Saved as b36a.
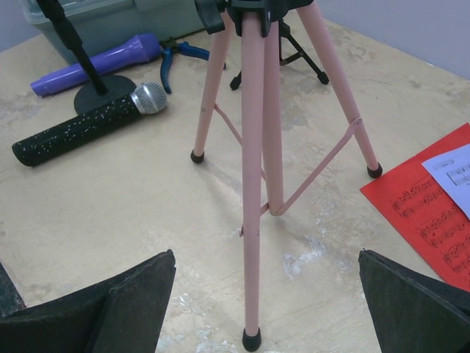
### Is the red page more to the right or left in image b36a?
Right.

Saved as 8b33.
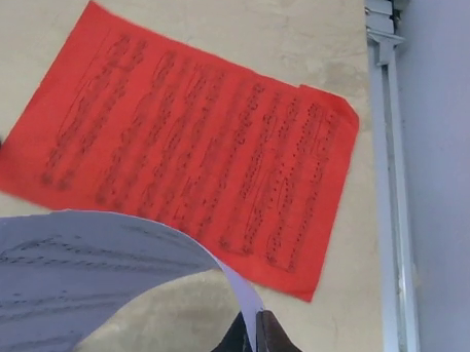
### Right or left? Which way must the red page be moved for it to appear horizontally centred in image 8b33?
Right.

